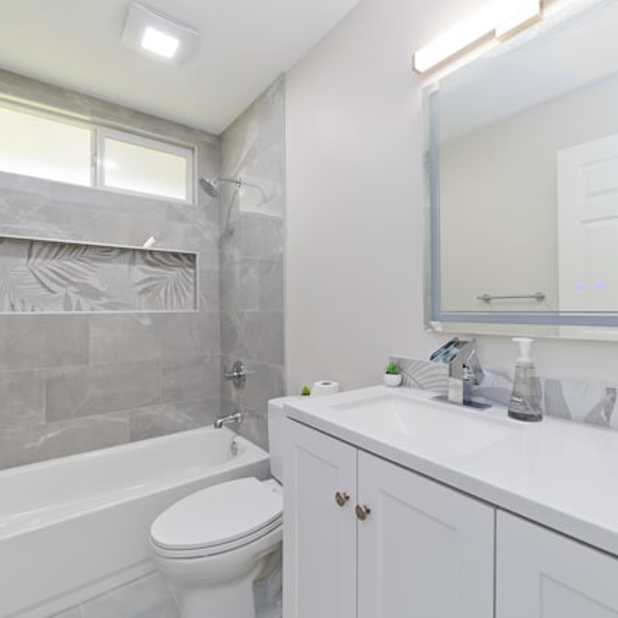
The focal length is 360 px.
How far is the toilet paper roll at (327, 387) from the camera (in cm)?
158.8
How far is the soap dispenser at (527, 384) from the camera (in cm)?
92.1
